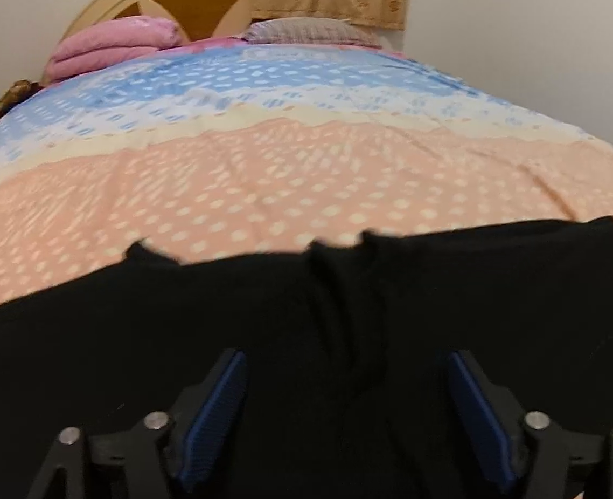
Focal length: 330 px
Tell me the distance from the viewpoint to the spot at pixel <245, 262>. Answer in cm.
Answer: 14 cm
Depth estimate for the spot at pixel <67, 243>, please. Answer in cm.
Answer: 21 cm
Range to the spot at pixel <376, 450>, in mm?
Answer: 87 mm
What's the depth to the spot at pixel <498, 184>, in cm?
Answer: 26 cm
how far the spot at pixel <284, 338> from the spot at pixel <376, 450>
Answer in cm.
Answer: 5 cm
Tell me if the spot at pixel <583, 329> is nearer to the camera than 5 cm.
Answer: no
